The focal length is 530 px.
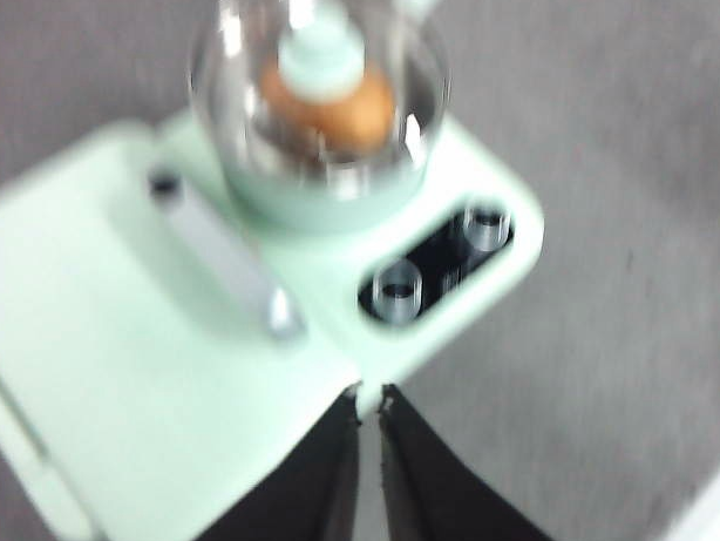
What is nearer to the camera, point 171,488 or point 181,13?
point 171,488

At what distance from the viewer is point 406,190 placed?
0.350 meters

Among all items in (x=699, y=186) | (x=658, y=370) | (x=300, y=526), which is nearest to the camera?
(x=300, y=526)

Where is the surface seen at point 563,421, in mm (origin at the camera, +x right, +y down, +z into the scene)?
(150, 112, 391)

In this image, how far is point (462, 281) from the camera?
1.193ft

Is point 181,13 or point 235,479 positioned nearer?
point 235,479

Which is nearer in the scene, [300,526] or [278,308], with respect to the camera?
[300,526]

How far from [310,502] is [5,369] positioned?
12.03 inches

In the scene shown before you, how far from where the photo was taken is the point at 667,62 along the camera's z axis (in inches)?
20.09

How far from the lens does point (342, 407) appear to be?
0.356ft

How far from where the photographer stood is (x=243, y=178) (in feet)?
1.038

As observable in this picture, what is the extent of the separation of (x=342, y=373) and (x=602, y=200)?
11.36 inches

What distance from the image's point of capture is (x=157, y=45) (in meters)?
0.496

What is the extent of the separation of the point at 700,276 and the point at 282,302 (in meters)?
0.354

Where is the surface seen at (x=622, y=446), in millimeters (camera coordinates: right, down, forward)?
(191, 129, 386)

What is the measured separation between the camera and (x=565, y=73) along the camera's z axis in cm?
50.3

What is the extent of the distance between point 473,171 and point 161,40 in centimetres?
31.7

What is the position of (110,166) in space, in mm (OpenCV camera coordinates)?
(-163, -68, 354)

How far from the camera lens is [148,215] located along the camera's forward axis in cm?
34.2

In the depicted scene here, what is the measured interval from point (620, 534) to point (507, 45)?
42.7 centimetres

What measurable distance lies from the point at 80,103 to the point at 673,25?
56.6 cm

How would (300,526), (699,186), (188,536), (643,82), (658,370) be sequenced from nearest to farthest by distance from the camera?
1. (300,526)
2. (188,536)
3. (658,370)
4. (699,186)
5. (643,82)

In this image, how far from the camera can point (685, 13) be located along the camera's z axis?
0.533 m
